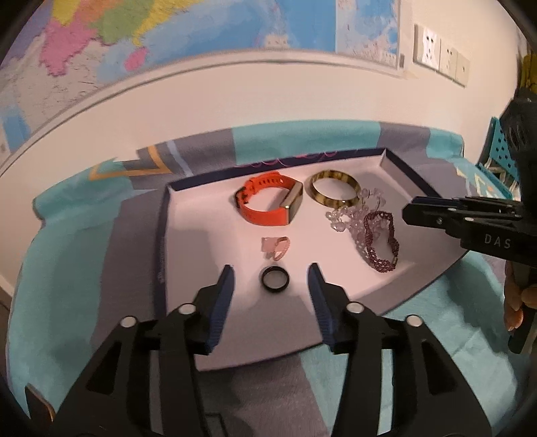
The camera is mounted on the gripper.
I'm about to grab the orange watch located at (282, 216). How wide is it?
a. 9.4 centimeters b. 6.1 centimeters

b.

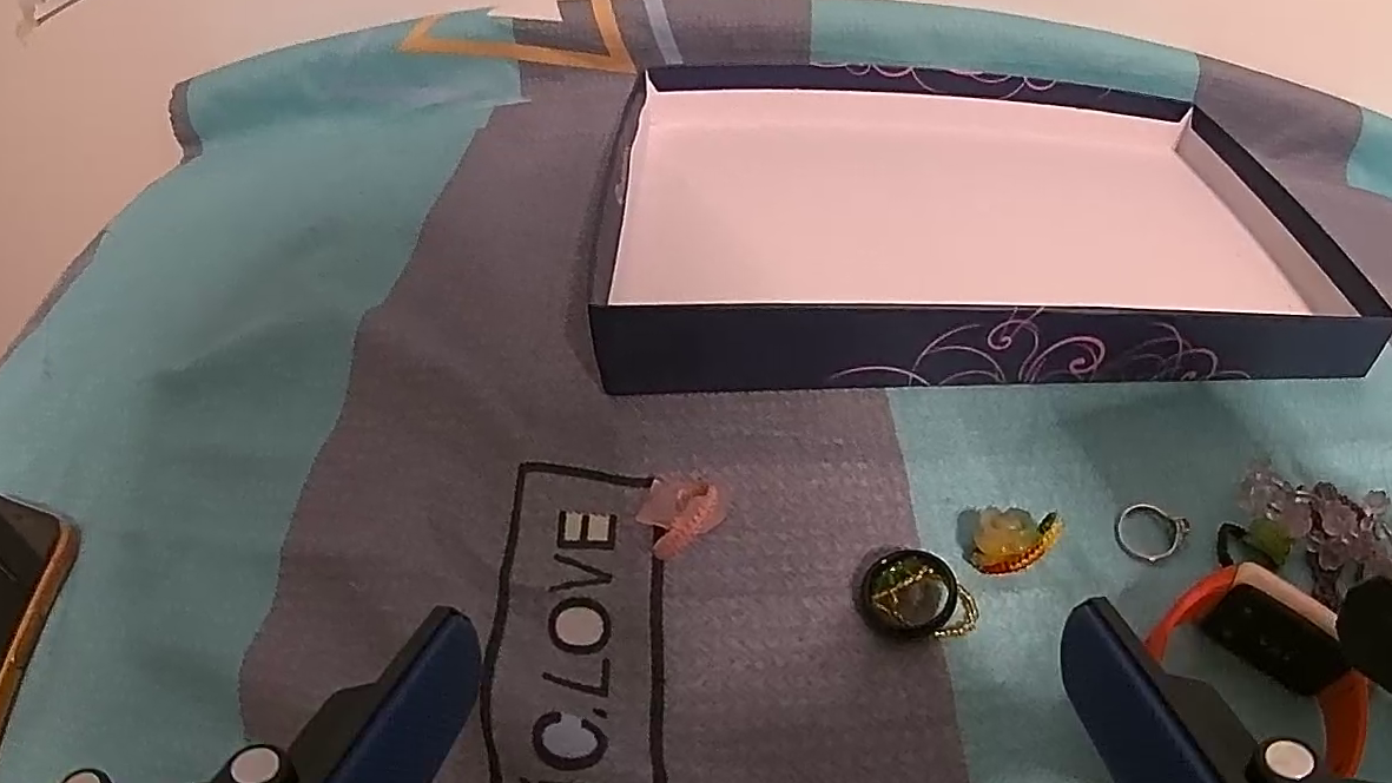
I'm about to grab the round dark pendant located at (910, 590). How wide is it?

2.3 centimeters

